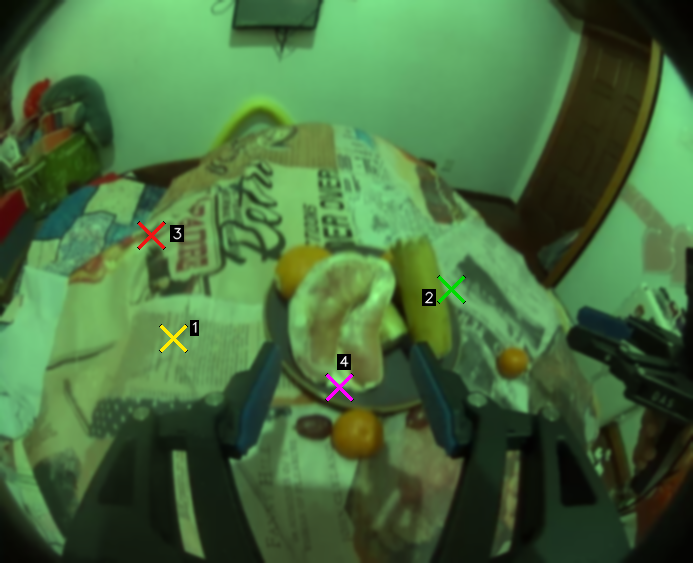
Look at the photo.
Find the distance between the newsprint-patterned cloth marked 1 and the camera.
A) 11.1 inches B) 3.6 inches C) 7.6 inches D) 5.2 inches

C)

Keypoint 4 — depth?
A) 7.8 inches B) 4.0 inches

A)

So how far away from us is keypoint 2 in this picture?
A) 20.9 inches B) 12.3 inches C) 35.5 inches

B)

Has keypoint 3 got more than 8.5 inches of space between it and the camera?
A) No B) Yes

B)

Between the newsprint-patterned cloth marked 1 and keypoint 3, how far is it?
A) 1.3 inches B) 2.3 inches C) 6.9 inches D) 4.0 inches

C)

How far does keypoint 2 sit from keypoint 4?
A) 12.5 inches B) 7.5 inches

B)

